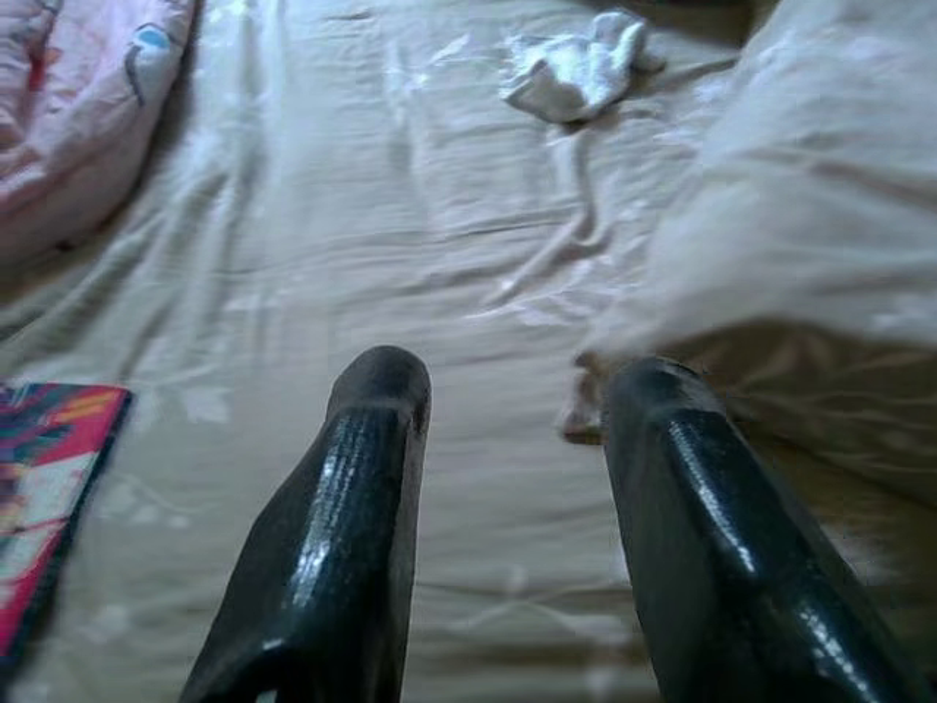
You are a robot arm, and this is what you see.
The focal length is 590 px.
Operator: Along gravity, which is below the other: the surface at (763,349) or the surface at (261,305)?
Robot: The surface at (261,305).
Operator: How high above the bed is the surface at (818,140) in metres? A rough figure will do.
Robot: ~0.12 meters.
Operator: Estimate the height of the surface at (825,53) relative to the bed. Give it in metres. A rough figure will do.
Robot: ~0.11 meters.
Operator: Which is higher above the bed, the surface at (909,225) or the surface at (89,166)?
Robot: The surface at (909,225).
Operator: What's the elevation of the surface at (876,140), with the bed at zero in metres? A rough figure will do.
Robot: ~0.12 meters.
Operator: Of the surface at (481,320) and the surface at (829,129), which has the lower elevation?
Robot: The surface at (481,320).
